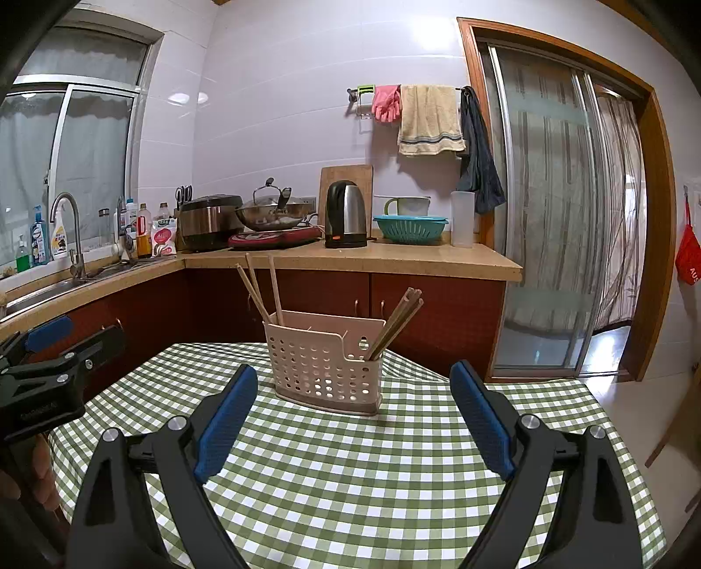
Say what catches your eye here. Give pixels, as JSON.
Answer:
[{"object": "sliding glass door", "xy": [557, 218]}]

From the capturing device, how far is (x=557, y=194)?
1.137 meters

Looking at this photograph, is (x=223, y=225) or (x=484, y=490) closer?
(x=484, y=490)

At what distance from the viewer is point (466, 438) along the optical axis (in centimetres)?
33.1

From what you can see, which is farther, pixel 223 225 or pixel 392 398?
pixel 223 225

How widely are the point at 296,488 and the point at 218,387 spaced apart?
279 millimetres

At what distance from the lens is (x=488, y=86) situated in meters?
0.945

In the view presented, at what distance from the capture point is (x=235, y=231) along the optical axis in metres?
1.104

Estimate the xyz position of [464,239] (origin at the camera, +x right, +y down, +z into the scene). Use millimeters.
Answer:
(418, -208, 931)

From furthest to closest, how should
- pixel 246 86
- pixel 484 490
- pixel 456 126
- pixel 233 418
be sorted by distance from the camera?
pixel 246 86
pixel 456 126
pixel 484 490
pixel 233 418

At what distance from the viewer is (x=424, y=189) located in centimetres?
112.9

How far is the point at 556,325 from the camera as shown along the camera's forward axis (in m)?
1.320

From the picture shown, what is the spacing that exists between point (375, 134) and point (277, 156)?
1.734 ft

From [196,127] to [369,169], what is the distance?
126.7cm

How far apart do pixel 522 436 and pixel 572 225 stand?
171.1 centimetres

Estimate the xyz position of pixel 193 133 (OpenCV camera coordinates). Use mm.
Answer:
(-1069, -1090, 1332)

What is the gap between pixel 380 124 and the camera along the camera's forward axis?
1.087 metres

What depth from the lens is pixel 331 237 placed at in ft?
2.899
